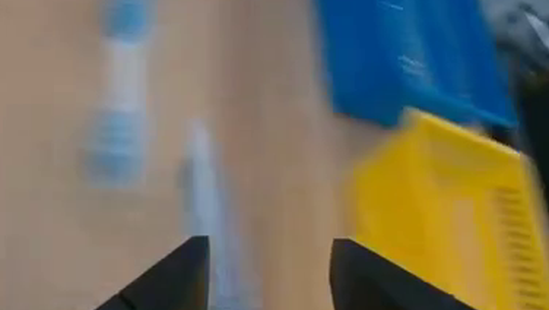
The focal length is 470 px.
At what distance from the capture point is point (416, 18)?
1.209ft

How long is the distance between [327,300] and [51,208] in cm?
13.9

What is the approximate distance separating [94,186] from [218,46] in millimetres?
107

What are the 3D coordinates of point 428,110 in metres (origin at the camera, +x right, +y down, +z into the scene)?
(0.086, -0.025, 0.277)

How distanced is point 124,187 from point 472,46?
0.255 m

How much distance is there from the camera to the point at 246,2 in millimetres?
279

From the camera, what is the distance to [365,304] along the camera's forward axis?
8.5 cm

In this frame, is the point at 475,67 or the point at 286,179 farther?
the point at 475,67

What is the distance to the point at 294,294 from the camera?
0.743 feet

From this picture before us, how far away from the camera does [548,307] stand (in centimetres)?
27.1

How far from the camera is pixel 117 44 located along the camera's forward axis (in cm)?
21.2

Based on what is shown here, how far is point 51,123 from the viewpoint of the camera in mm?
179

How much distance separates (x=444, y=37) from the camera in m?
0.349

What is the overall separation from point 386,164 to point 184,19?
4.96 inches

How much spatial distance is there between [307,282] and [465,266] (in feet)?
0.397

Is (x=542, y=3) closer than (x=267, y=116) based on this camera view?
No

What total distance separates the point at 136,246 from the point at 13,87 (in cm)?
7.7

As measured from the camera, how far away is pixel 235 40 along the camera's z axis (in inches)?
10.32

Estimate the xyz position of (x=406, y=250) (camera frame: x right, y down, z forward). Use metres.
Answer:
(0.061, 0.045, 0.227)

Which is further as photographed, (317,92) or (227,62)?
(317,92)

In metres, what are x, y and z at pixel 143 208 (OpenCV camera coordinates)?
(-0.054, 0.022, 0.192)

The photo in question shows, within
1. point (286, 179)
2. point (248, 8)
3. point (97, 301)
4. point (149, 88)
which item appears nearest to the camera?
point (97, 301)

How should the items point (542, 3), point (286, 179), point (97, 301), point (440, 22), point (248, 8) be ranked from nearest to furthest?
1. point (97, 301)
2. point (286, 179)
3. point (248, 8)
4. point (440, 22)
5. point (542, 3)
